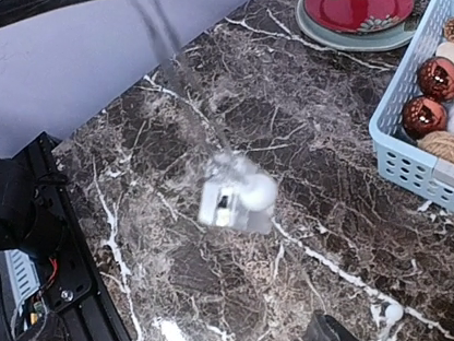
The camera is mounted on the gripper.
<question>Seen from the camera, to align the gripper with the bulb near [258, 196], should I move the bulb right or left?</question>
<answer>left</answer>
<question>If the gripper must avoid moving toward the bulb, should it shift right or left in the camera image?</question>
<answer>left</answer>
